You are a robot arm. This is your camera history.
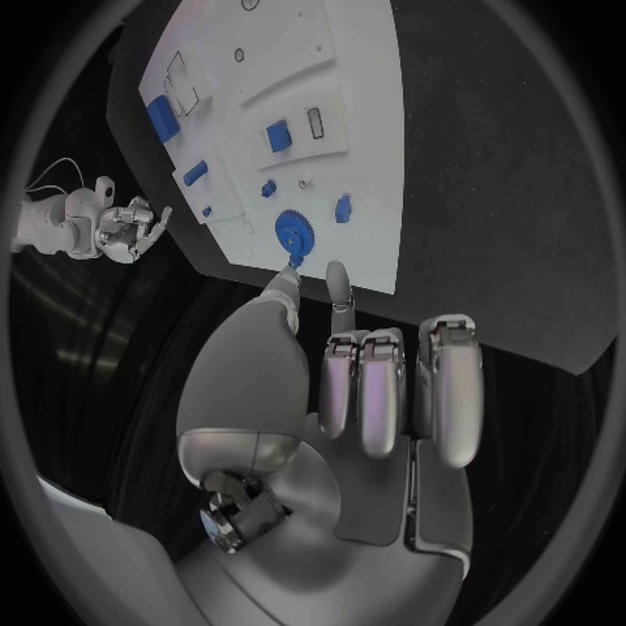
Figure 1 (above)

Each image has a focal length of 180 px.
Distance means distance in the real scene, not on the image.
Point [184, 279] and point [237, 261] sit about 87.7 cm from each other.
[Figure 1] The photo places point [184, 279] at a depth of 93.3 cm.
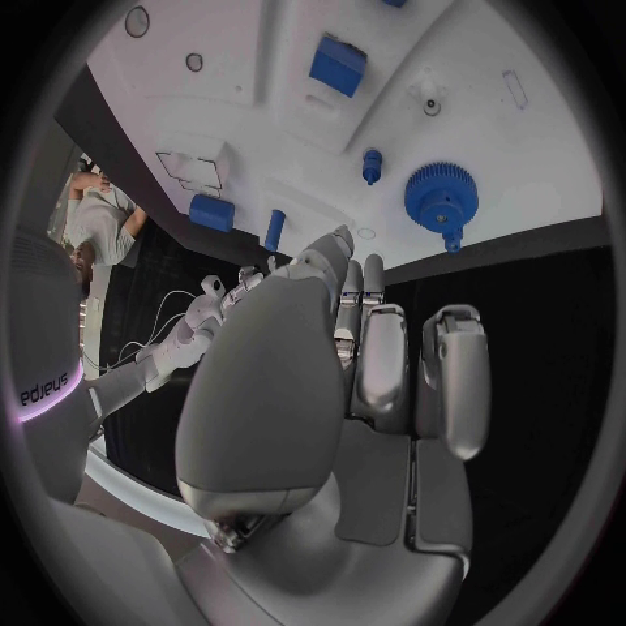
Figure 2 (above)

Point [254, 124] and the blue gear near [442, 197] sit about 14.4 cm from each other.
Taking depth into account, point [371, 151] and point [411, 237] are 11.5 cm apart.
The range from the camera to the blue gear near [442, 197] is 9.8 cm.
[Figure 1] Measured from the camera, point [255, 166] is 17.9 cm away.
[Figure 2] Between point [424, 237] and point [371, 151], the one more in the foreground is point [371, 151].
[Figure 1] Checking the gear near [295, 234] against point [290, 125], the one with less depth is point [290, 125].
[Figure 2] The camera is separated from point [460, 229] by 11.9 cm.
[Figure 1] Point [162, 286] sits 82.1 cm from the camera.
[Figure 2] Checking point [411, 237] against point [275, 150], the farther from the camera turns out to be point [411, 237].
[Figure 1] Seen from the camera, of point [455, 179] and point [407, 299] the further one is point [407, 299].
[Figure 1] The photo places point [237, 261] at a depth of 36.3 cm.
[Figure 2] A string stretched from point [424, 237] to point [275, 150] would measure 17.4 cm.
